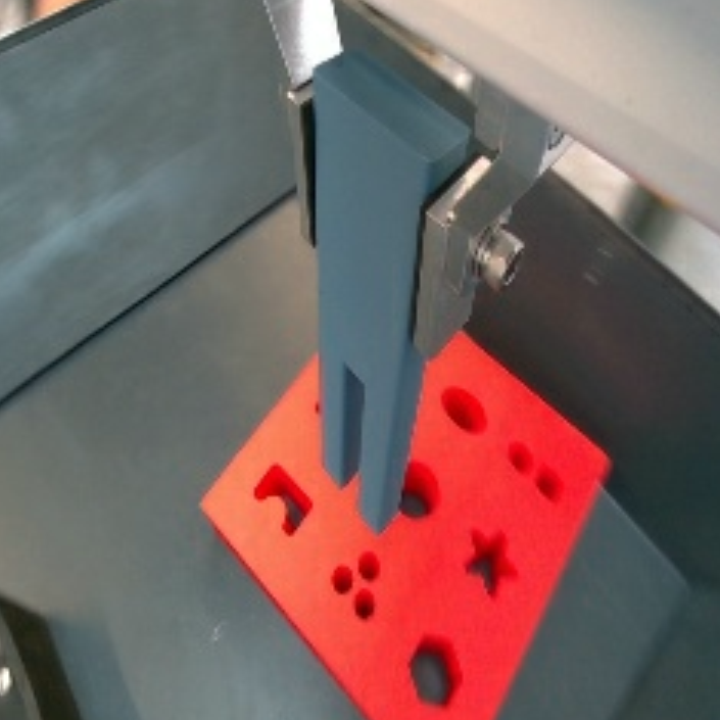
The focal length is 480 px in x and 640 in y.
1. Need to know if the surface at (142, 510) is further from the camera than the surface at (405, 586). True or false?
True
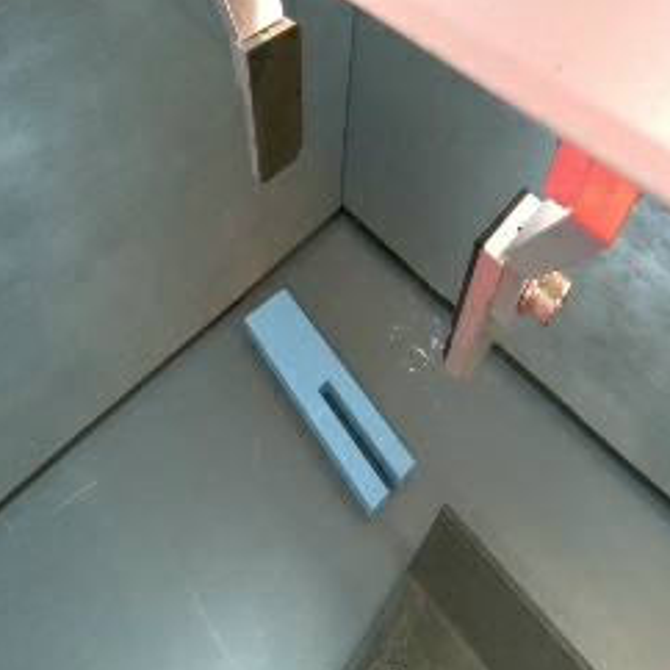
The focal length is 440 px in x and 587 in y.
2. Need to know if the surface at (131, 341) is further from the camera than the surface at (502, 555). True or false?
True
